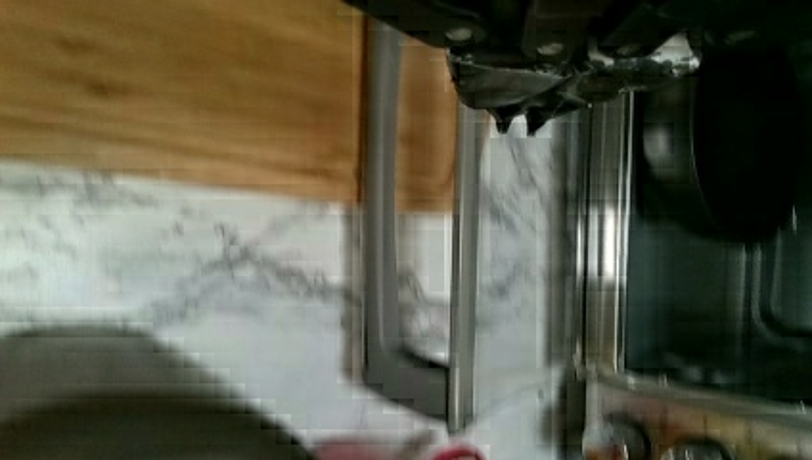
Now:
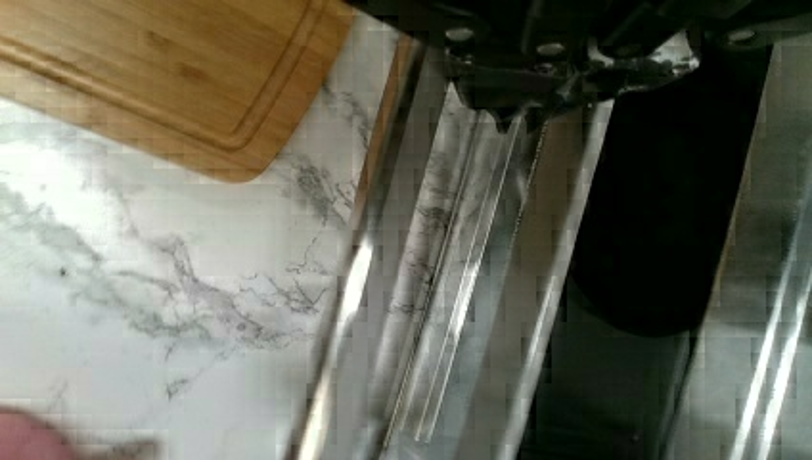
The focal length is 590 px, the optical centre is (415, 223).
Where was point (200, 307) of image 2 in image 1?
[433, 320]
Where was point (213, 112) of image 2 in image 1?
[425, 160]
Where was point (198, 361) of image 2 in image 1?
hidden
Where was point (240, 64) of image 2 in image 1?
[434, 115]
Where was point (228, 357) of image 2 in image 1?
hidden
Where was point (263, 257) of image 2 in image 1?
hidden
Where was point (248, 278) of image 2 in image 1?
hidden
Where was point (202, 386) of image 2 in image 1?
hidden
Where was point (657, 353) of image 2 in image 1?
[729, 252]
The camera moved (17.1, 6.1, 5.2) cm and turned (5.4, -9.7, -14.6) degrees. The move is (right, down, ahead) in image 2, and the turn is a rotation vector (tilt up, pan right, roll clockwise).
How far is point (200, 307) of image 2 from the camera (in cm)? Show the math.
Match in image 1: (433, 320)
Lens distortion: small
Without the rotation = (433, 320) rotated by (-5.4, 9.7, 14.6) degrees = (501, 394)
Disparity in x = 501 − 200 = 301 px
Pixels from centre = 501 − 415 = 86 px
Depth = (focal length × move right − pixels from centre × move ahead) / disparity = (590 × 17.1 − 86 × 5.2) / 301 = (10089 − 447.2) / 301 = 9641.8 / 301 = 32.0 cm
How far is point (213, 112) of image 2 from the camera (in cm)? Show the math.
Match in image 1: (425, 160)
Lens distortion: small
Without the rotation = (425, 160) rotated by (-5.4, 9.7, 14.6) degrees = (534, 232)
Disparity in x = 534 − 213 = 321 px
Pixels from centre = 534 − 415 = 119 px
Depth = (focal length × move right − pixels from centre × move ahead) / disparity = (590 × 17.1 − 119 × 5.2) / 321 = (10089 − 618.8) / 321 = 9470.2 / 321 = 29.5 cm
